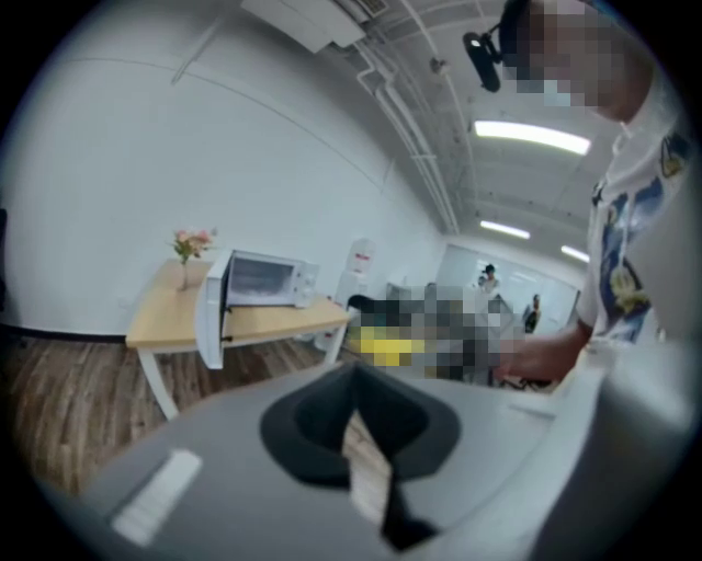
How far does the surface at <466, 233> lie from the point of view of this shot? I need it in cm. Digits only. 484.1
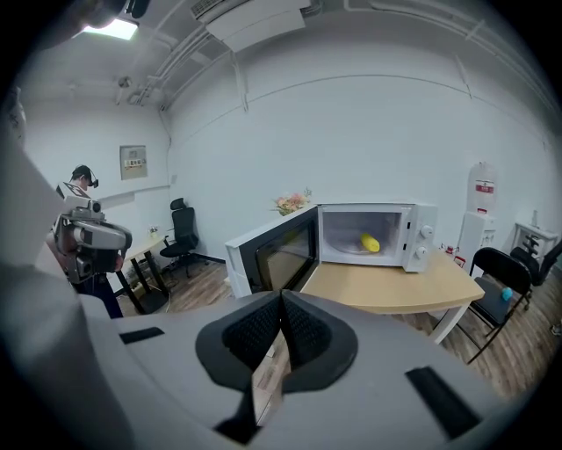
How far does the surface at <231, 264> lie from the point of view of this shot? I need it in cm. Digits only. 21.0
